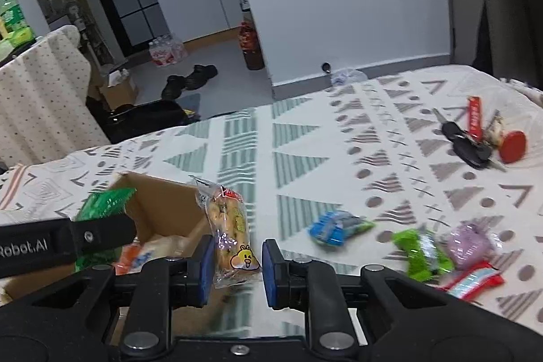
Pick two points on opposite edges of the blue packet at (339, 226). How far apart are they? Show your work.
Physical size ≈ 3.1 cm
Edge pixels: (331, 211), (347, 239)
Size in the image = √((347 − 331)² + (239 − 211)²) = 32 px
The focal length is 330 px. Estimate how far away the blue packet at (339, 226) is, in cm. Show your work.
Depth = focal length × physical size / size in the image = 330 × 3.1 / 32 = 32.0 cm
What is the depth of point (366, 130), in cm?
43.6
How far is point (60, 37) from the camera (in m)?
0.88
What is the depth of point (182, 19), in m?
2.52
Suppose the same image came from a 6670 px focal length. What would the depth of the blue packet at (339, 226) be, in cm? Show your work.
Depth = focal length × physical size / size in the image = 6670 × 3.1 / 32 = 646.2 cm
